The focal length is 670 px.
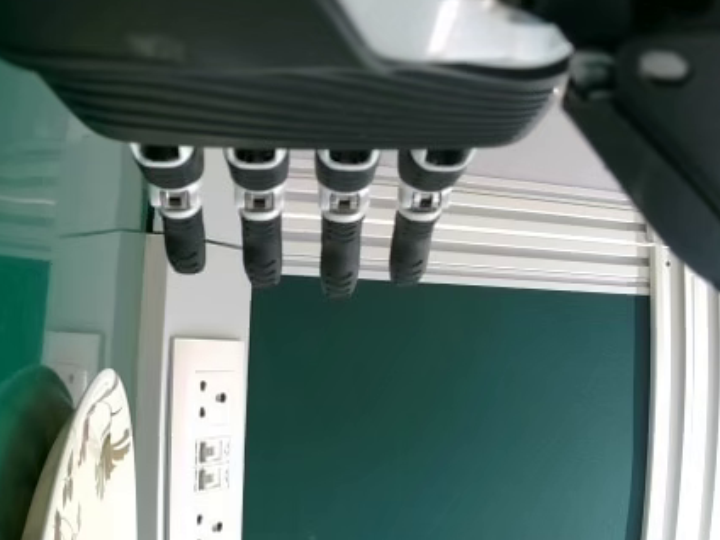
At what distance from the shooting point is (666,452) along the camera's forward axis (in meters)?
0.672

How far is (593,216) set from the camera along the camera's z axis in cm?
69.5

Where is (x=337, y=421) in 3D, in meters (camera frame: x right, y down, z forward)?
(-0.020, 0.139, 0.598)

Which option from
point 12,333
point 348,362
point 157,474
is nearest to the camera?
point 12,333

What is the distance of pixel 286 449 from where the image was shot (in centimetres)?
58.3

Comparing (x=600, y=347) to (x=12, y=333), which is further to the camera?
(x=600, y=347)

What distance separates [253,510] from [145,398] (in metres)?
0.159

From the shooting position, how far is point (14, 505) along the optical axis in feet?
0.588

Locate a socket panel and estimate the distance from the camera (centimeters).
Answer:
(206, 455), 51.1 centimeters

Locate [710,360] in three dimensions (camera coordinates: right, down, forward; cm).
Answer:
(40.0, 10.1, 69.6)

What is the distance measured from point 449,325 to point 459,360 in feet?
0.118

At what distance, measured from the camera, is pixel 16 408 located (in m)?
0.182

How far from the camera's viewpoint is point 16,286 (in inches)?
7.05

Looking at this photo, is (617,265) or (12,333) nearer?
(12,333)

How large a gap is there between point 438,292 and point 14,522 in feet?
1.640

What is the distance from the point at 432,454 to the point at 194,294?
0.271 m

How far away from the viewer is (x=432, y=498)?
610 mm

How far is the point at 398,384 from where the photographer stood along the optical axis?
2.025ft
